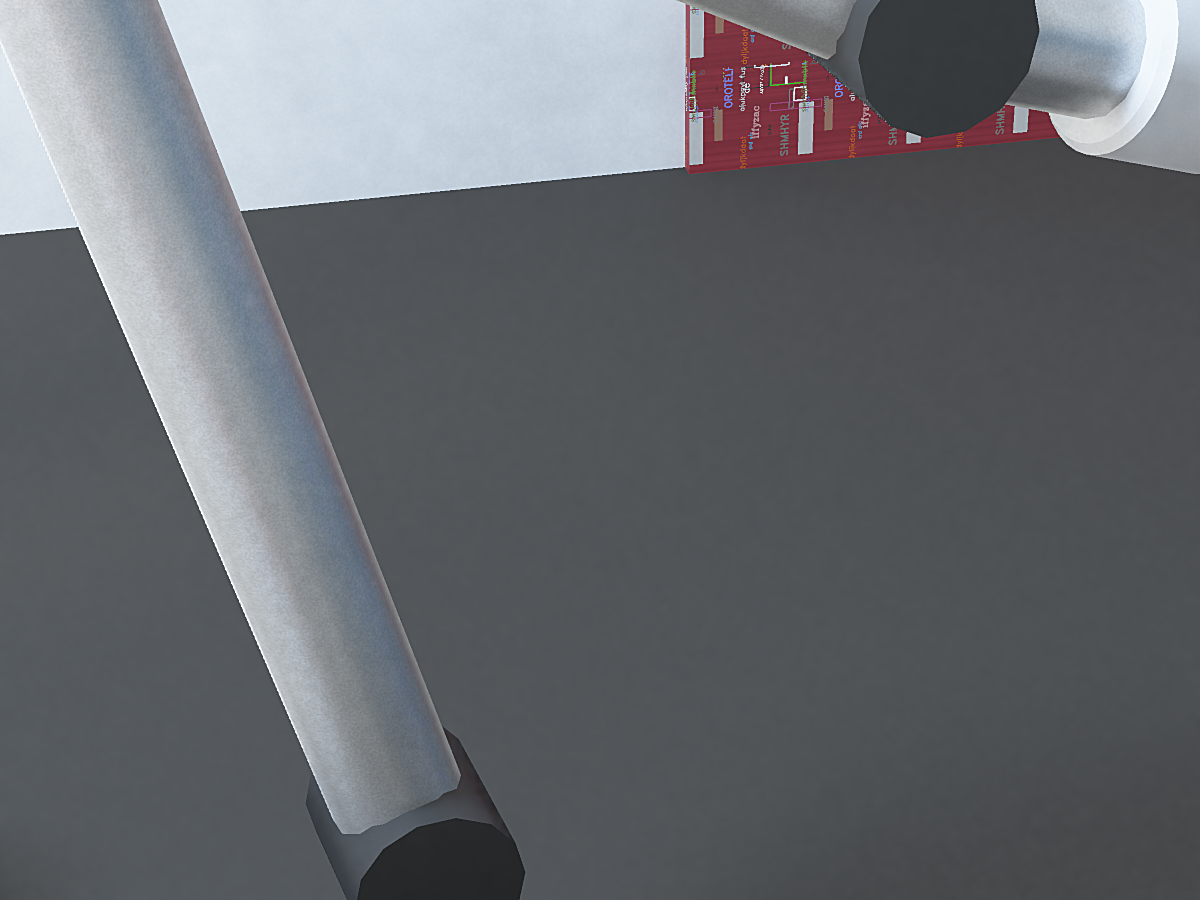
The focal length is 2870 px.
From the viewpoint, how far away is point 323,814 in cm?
90.3

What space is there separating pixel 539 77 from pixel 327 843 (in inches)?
30.23

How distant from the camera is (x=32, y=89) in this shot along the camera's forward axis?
0.736 meters

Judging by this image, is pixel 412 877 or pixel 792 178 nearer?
pixel 412 877

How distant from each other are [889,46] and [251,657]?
51.7cm

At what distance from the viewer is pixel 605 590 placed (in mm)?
1244

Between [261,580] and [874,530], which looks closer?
[261,580]

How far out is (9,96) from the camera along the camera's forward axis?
152.9cm

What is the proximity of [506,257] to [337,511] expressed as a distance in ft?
2.376

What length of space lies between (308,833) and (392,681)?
261 millimetres

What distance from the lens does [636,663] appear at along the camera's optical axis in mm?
1194

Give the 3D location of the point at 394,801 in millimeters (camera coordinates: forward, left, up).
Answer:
(869, 62, -106)

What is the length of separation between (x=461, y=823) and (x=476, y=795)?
0.019 meters

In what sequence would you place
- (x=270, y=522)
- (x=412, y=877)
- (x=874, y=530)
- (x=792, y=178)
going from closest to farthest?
(x=270, y=522), (x=412, y=877), (x=874, y=530), (x=792, y=178)

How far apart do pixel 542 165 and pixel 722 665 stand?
0.499 meters

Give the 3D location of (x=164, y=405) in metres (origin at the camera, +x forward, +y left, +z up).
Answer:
(0.793, 0.120, 0.012)

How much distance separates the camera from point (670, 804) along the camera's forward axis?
1.109 m

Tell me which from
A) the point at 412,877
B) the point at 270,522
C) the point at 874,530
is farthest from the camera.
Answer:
the point at 874,530

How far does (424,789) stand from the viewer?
0.872 meters

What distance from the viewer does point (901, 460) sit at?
134.0cm

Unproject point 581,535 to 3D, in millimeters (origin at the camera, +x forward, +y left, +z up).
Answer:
(1284, 8, -38)

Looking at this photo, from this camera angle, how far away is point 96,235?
760mm

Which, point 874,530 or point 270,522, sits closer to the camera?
point 270,522
